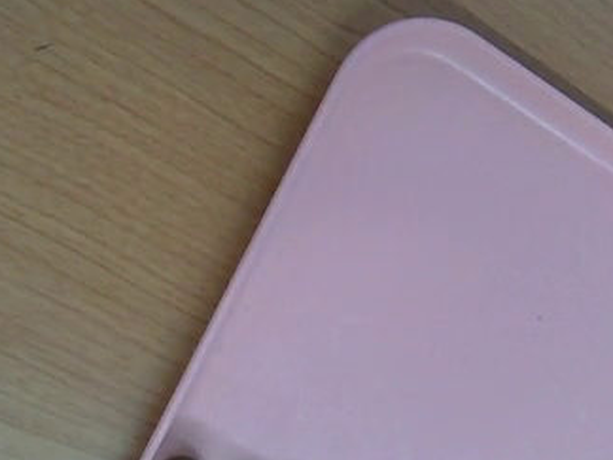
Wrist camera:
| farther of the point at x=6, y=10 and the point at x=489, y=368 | The point at x=489, y=368. |
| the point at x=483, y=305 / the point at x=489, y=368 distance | 23 mm. |
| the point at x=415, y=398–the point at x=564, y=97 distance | 115 mm. |
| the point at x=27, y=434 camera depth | 226 mm. |
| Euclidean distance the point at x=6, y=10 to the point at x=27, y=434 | 125 mm. |
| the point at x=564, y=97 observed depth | 253 mm. |
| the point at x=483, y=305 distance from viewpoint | 258 mm. |
